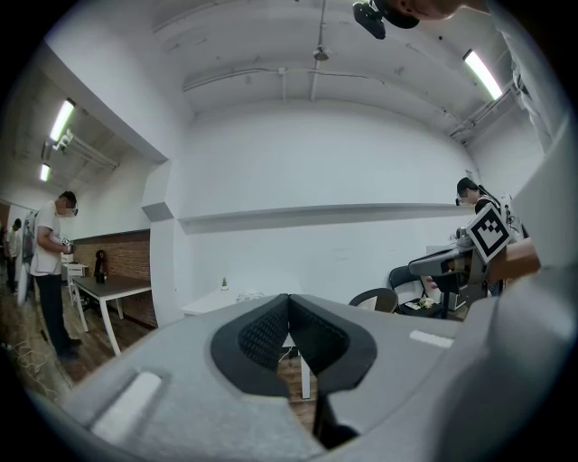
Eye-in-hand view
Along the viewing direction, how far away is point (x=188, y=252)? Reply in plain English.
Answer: Point (x=188, y=252) sits about 1.35 m away.
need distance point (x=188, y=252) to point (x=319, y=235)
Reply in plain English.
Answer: It comes to 1.49 m.
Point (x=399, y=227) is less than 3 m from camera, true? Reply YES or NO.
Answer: YES
